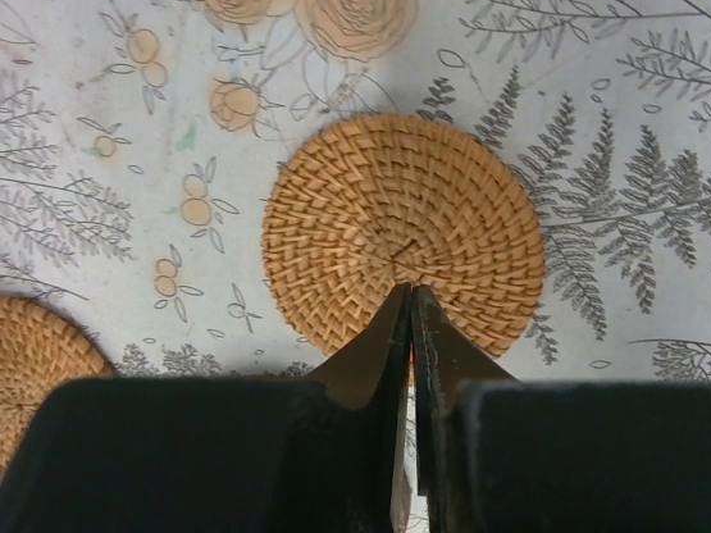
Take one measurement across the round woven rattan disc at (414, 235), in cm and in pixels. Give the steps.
True size ~ 9.7 cm
Edge pixels: (263, 234), (541, 236)
Apparent size = sqrt((541 - 263)**2 + (236 - 234)**2) = 278 px
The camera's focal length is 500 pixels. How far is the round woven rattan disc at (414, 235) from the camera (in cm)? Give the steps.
Depth = focal length * true size / apparent size = 500 * 9.7 / 278 = 17.4 cm
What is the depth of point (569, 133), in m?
0.16
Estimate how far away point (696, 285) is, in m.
0.16
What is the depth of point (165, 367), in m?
0.21
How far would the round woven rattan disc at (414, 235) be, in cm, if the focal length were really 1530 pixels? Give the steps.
Depth = focal length * true size / apparent size = 1530 * 9.7 / 278 = 53.4 cm
